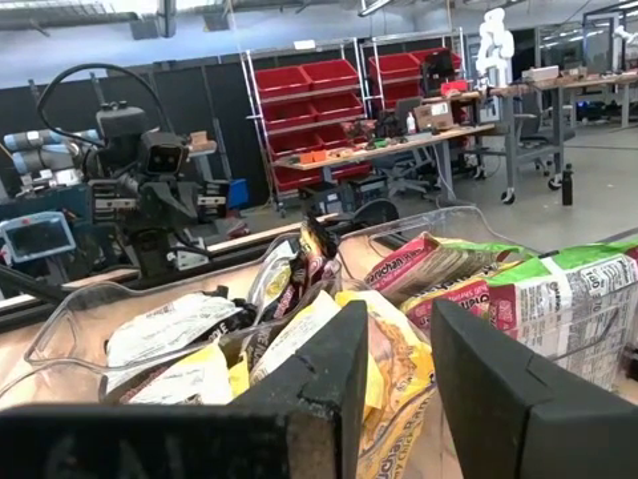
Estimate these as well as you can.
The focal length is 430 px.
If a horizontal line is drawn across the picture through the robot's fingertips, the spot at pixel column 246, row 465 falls below it.
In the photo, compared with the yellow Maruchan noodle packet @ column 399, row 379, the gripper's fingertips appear higher.
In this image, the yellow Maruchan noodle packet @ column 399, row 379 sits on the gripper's right.
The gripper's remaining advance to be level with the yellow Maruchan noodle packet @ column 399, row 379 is 10 cm.
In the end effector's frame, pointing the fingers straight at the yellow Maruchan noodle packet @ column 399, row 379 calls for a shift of 1 cm to the right and 10 cm down.
